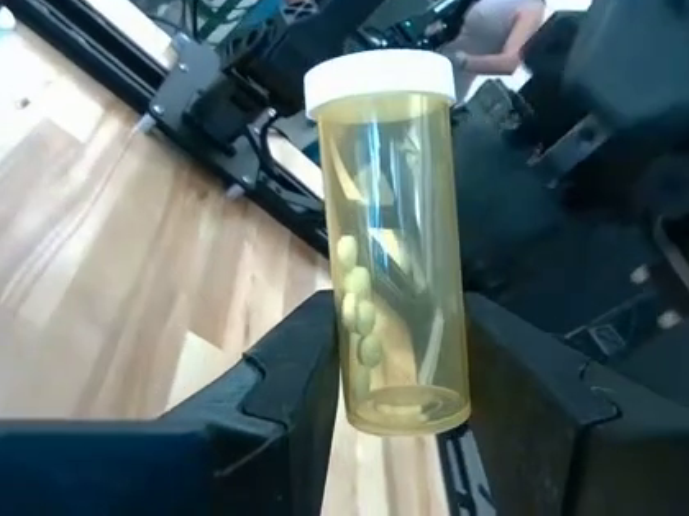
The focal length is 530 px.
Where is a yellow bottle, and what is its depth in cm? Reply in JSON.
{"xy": [378, 92], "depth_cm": 9.6}
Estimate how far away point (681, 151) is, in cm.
17.1
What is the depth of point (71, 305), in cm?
32.8
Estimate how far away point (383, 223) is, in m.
0.10
